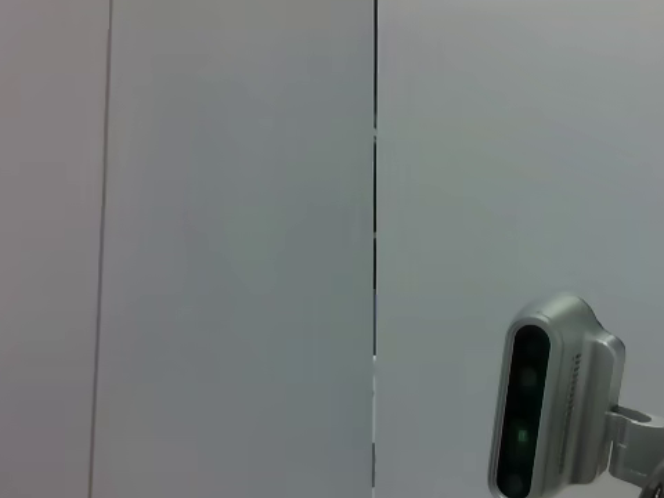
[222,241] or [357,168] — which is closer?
[222,241]

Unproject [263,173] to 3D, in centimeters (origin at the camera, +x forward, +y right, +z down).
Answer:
(68.8, -5.5, -6.1)

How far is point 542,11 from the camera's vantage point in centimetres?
83.3

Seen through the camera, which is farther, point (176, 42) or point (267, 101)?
point (267, 101)

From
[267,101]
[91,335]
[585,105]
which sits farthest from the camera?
[585,105]

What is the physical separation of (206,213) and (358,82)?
1.025ft

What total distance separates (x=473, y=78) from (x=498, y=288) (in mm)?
216

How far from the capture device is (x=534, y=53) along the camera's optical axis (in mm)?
831

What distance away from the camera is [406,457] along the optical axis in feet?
2.72

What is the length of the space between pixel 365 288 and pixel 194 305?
29.2 centimetres

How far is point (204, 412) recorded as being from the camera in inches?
23.47

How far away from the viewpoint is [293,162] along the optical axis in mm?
736

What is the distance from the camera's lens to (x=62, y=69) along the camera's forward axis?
0.50m

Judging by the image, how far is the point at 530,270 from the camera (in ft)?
2.63

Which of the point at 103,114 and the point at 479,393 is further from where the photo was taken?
the point at 479,393

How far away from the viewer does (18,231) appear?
46.3 cm

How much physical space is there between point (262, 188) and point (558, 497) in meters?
0.39

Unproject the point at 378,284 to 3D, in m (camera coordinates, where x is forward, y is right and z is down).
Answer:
(0.867, 0.048, 0.036)

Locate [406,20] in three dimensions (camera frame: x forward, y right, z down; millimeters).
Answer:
(893, 78, -240)

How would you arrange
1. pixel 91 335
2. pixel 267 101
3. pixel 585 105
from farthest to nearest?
pixel 585 105 > pixel 267 101 > pixel 91 335

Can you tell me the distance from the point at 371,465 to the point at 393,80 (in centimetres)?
39.9

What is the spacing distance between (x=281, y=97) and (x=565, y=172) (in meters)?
0.28

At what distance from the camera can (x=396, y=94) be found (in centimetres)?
88.7
